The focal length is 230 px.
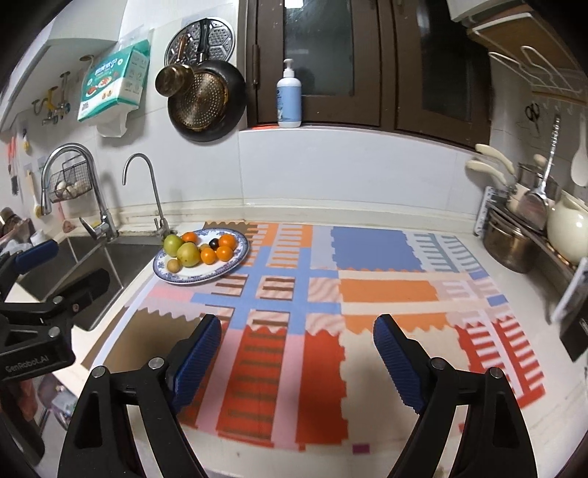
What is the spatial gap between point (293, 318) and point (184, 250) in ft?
0.825

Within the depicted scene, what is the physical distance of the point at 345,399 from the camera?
0.213 metres

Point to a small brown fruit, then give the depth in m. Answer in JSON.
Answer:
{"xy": [173, 266], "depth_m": 0.400}

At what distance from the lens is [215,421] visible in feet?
0.606

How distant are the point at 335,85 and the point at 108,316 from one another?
739 mm

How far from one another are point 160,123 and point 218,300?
528 mm

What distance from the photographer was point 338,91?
0.484 metres

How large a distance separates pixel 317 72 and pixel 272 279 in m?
0.536

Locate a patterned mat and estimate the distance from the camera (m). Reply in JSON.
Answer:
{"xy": [368, 291], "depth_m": 0.370}

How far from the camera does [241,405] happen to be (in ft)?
0.677

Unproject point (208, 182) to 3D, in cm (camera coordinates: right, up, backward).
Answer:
(-24.6, 19.6, -57.3)

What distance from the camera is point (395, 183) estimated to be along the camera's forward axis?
53.4 cm

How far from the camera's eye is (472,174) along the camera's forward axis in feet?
1.573

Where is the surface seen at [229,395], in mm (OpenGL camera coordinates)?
(-78, -165, -215)

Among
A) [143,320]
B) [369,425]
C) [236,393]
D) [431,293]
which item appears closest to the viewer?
[369,425]

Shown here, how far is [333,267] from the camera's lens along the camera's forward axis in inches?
16.97

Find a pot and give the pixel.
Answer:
(509,243)

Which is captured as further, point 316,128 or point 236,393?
point 316,128

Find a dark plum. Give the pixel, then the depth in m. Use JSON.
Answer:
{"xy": [213, 243], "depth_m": 0.468}

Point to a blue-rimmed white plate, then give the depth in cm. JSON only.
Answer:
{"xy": [243, 254], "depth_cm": 44.5}

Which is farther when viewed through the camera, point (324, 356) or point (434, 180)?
point (434, 180)

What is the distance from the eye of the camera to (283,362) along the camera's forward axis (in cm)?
25.8
